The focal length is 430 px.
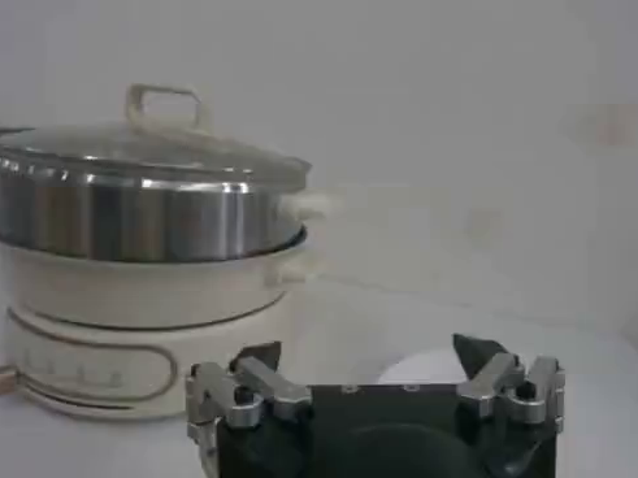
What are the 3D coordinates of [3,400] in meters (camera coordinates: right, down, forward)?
(-0.279, 0.144, 0.391)

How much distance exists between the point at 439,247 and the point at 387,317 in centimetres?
14.9

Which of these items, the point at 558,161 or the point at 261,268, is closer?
the point at 261,268

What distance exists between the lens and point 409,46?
61.8 cm

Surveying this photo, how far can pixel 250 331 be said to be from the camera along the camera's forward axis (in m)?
0.380

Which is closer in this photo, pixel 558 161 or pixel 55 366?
pixel 55 366

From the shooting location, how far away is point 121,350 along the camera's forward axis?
0.337 metres

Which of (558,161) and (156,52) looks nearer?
(558,161)

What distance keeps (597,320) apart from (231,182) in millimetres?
605

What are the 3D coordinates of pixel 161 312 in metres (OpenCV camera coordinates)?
(-0.121, 0.057, 0.337)

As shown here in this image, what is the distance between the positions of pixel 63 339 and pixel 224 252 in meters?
0.139

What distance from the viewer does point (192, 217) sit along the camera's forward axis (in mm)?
325

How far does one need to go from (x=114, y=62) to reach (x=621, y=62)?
81.5cm

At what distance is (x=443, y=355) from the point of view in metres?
0.484

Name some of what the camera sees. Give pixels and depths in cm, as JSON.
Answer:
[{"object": "steamer", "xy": [126, 208], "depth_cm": 31.1}]

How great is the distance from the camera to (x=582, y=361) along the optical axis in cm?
53.8

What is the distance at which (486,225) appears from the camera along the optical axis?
0.643 meters

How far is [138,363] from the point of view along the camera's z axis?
34.3 cm
